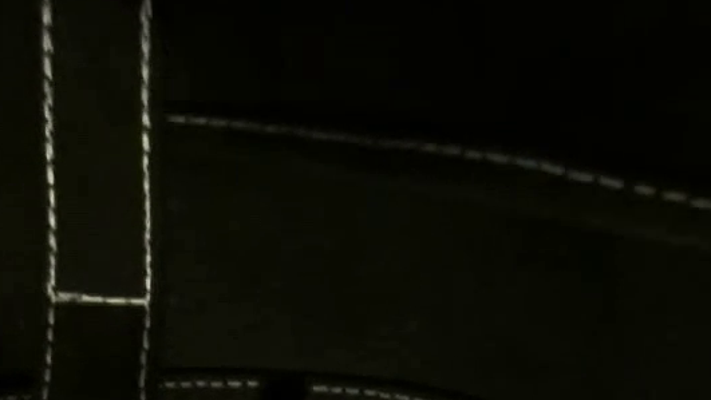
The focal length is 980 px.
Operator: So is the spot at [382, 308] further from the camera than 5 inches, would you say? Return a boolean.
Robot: true
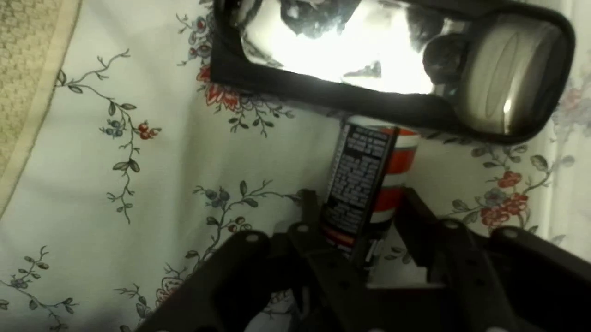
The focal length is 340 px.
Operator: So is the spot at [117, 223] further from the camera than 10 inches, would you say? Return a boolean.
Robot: false
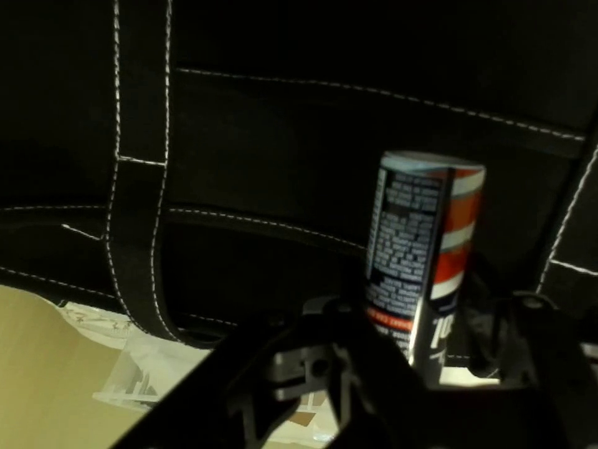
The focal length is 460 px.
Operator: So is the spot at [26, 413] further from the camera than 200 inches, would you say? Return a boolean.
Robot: false
